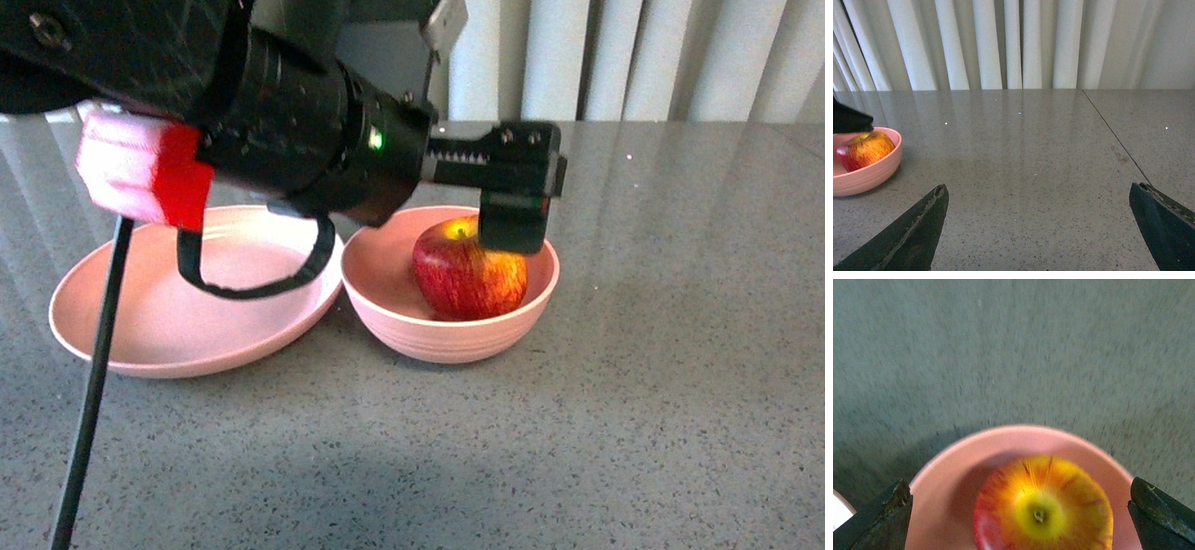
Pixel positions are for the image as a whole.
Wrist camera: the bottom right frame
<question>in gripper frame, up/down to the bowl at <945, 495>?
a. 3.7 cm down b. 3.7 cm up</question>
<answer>a</answer>
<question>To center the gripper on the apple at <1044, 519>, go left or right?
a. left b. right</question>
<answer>b</answer>
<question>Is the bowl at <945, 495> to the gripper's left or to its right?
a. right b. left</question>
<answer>b</answer>
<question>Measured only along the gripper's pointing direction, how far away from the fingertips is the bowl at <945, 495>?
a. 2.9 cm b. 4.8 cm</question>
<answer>a</answer>
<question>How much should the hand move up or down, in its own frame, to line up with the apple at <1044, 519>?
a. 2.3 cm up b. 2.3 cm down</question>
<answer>b</answer>
